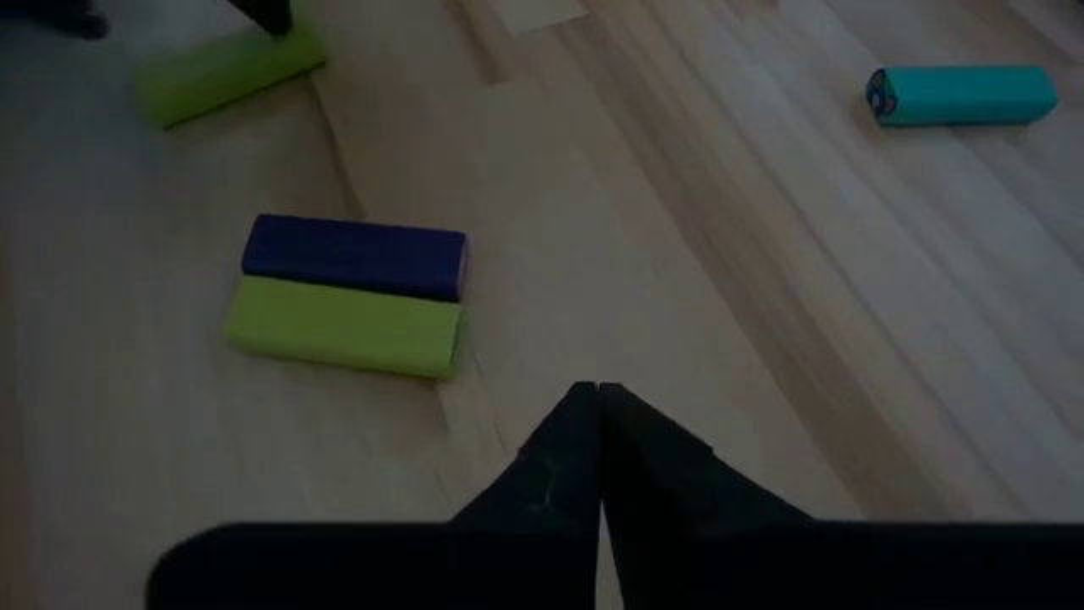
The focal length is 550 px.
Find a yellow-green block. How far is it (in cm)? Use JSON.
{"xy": [341, 331], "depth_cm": 17.9}
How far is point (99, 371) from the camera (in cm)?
18.3
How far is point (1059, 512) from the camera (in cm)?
17.9
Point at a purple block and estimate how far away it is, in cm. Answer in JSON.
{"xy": [353, 253], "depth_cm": 19.1}
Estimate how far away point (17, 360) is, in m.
0.184
